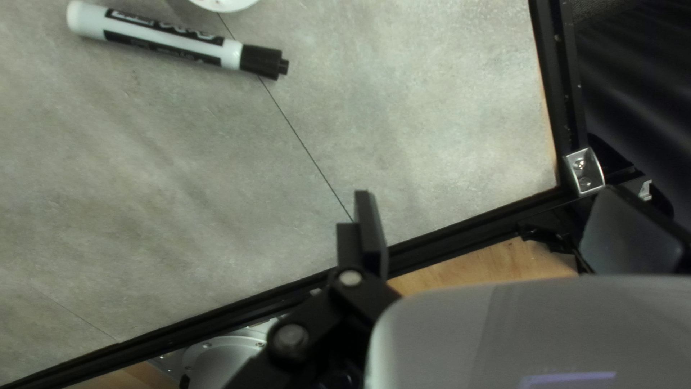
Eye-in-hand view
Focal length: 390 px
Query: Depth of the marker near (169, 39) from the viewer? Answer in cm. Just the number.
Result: 21.5
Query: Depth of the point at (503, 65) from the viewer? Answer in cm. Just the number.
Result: 24.5
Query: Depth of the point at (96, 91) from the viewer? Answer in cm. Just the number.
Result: 25.0
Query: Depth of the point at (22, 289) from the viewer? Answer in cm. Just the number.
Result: 36.6
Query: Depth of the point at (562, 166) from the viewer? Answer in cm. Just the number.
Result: 29.0
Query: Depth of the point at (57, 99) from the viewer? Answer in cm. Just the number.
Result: 25.3
